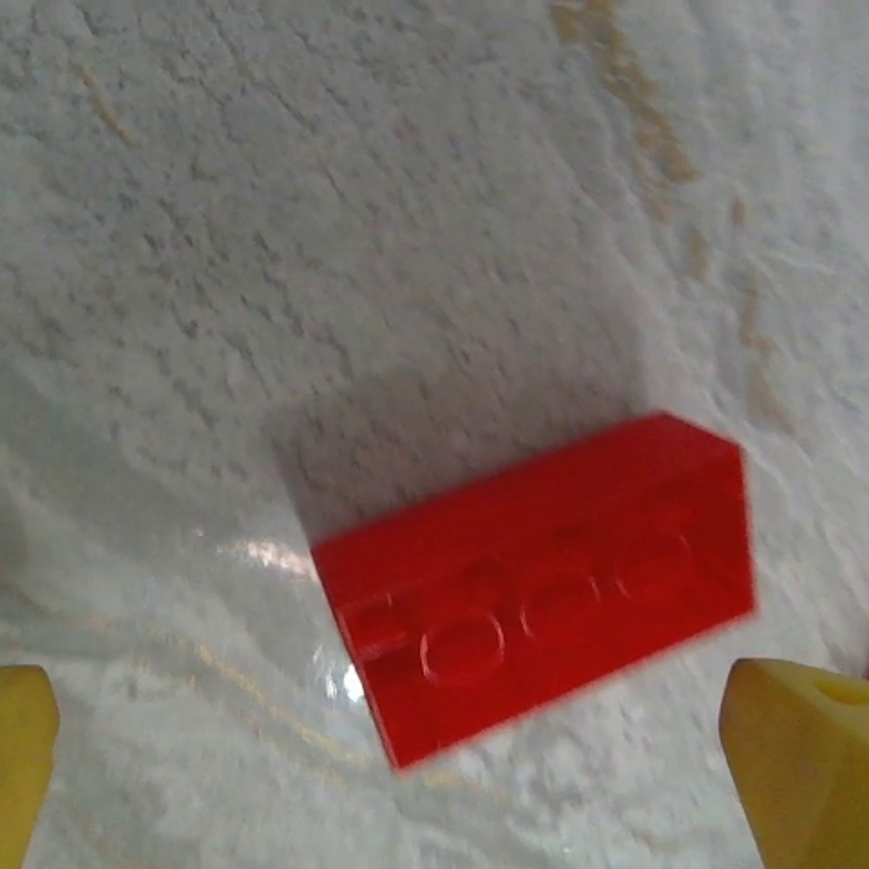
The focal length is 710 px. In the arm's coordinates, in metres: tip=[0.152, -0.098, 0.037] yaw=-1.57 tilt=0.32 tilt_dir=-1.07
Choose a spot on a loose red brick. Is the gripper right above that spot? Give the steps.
Loose red brick: pixel (538, 580)
Going straight down, the gripper lands at: (367, 665)
Gap right in the picture ≈ 0.026 m
Gap up in the picture ≈ 0.011 m
Picture right, in the arm's axes = (cos(yaw), sin(yaw)) = (cos(-1.57), sin(-1.57)) = (0.001, -1.000)
Picture up, in the arm's axes = (-sin(yaw), cos(yaw)) = (1.000, 0.001)
Move = gap right × picture right + gap up × picture up = 0.026 × (0.001, -1.000) + 0.011 × (1.000, 0.001) = (0.011, -0.026) m
New position = tip + move = (0.152, -0.098) + (0.011, -0.026) = (0.163, -0.124) m
Distance to move = √(0.011² + (-0.026)²) = 0.028 m
Lined up (within 0.02 m)? 0.028 ≥ 0.02, so no
